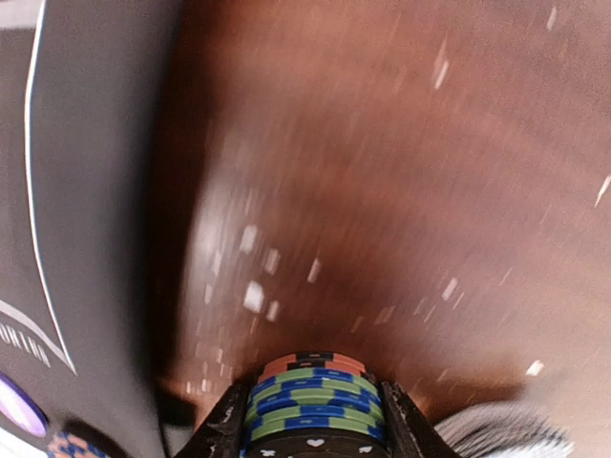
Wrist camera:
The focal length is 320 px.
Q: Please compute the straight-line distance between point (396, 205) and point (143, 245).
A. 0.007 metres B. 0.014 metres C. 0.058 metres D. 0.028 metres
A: C
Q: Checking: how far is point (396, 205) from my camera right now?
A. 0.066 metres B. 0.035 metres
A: A
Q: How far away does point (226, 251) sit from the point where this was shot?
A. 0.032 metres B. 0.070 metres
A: B
